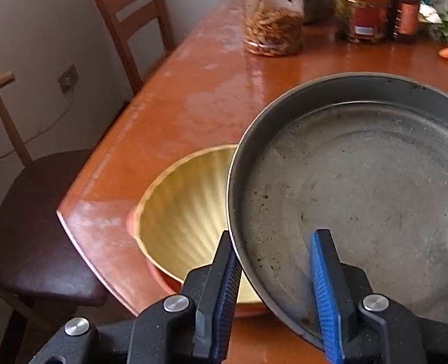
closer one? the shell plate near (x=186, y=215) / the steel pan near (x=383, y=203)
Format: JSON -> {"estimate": "steel pan"}
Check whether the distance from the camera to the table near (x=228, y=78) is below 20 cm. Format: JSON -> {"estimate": false}
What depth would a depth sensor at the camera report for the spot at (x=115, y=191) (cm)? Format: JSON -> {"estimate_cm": 31.8}
